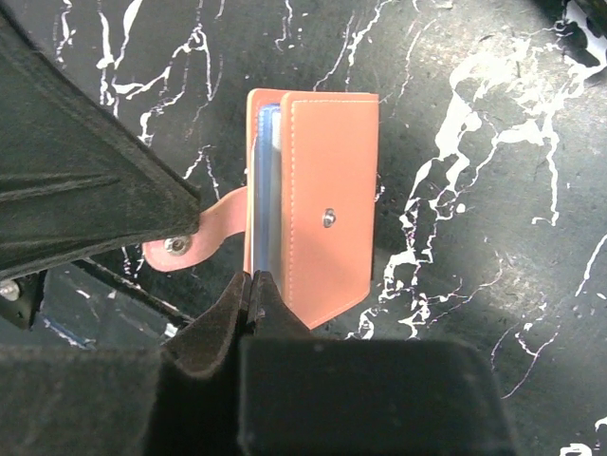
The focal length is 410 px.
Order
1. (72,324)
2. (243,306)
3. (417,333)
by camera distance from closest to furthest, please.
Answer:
(243,306), (417,333), (72,324)

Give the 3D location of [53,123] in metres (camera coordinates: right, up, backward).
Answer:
(-0.067, 0.028, -0.105)

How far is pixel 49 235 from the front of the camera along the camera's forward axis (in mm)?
118

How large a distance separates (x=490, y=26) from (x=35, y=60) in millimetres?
190

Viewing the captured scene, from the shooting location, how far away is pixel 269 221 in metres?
0.17

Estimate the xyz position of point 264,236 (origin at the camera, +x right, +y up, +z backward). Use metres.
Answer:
(-0.017, -0.003, -0.173)

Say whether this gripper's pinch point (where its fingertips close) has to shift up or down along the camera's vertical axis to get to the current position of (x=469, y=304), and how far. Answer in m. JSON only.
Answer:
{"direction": "down", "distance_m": 0.023}

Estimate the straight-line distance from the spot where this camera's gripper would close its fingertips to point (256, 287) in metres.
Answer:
0.03

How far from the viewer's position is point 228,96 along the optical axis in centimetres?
23.6

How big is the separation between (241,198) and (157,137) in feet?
0.37

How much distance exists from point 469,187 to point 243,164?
0.411ft

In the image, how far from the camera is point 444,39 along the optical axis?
203 millimetres

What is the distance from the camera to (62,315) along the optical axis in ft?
1.05

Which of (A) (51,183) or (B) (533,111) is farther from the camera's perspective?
(B) (533,111)

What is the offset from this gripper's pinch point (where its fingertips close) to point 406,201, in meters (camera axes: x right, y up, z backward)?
(0.074, 0.033, -0.078)

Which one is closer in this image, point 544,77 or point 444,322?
point 544,77

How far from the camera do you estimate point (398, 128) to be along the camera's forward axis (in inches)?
8.57

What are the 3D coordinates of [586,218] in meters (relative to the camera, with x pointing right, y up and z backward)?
(0.136, 0.004, -0.207)

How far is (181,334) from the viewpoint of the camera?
0.09 meters

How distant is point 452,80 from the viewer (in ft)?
0.68

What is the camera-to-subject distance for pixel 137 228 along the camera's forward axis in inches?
5.27

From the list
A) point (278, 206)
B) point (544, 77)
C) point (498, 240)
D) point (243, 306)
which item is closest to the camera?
point (243, 306)

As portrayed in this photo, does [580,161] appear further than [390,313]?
No

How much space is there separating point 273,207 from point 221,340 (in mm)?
95

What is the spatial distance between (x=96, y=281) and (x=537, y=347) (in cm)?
29.3

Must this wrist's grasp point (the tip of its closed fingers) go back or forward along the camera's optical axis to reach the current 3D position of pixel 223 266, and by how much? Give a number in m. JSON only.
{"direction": "forward", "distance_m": 0.117}

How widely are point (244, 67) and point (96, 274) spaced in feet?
0.62
